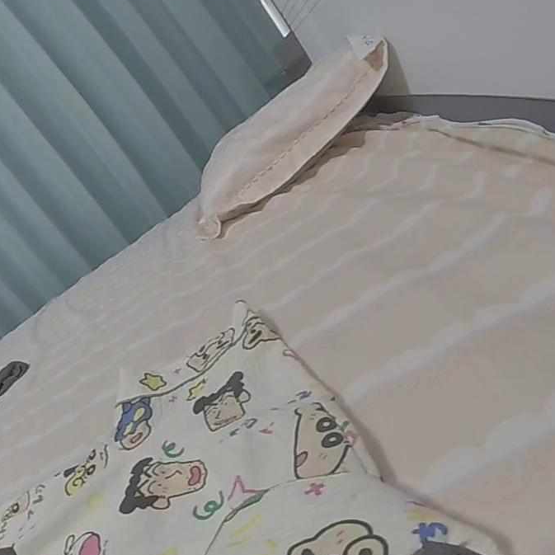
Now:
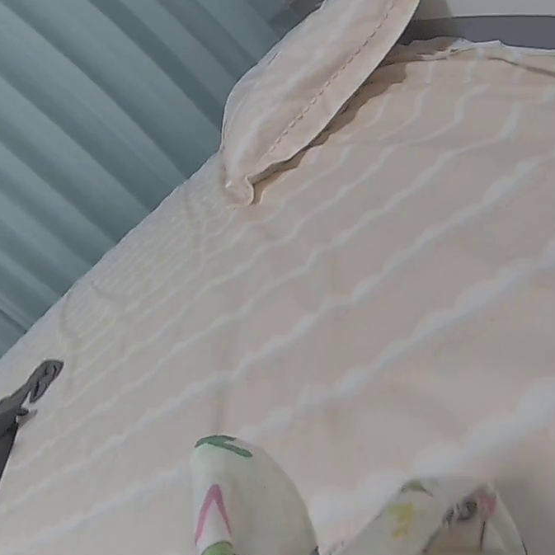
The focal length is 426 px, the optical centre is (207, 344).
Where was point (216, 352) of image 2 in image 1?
[166, 347]
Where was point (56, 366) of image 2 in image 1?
[22, 367]
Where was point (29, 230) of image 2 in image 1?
[14, 247]
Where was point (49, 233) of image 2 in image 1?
[33, 254]
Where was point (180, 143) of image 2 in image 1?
[168, 187]
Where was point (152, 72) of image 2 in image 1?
[151, 116]
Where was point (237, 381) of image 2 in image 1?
[178, 366]
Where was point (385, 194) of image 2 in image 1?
[323, 230]
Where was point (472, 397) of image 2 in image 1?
[351, 364]
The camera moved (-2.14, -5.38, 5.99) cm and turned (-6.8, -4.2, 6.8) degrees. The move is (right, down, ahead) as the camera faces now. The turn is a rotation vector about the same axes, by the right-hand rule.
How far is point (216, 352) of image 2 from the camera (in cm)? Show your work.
Match in image 1: (166, 347)
Lens distortion: small
Without the rotation = (166, 347) rotated by (6.8, 4.2, -6.8) degrees = (195, 299)
Disparity in y = 299 - 352 = -53 px
Pixels from centre = 299 - 344 = -45 px
Depth = (focal length * move down - pixels from centre * move ahead) / disparity = (426 * (-5.38) - (-45) * 5.99) / (-53) = (-2291.88 - (-269.55)) / (-53) = -2022.33 / (-53) = 38.2 cm
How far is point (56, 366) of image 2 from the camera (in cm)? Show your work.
Match in image 1: (22, 367)
Lens distortion: too large to triangulate
Depth ≈ 79.0 cm
